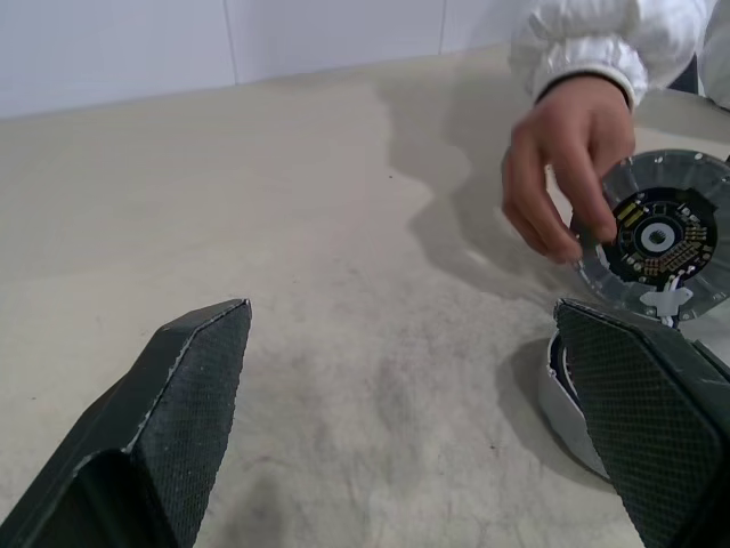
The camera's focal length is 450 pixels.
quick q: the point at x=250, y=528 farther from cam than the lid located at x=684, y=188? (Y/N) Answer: N
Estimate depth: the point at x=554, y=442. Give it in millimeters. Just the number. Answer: 203
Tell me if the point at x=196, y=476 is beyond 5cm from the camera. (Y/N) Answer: Y
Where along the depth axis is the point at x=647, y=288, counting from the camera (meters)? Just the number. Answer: 0.225
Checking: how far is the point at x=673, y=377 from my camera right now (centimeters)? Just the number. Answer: 6.5
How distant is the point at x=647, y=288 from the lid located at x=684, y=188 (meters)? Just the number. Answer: 0.051
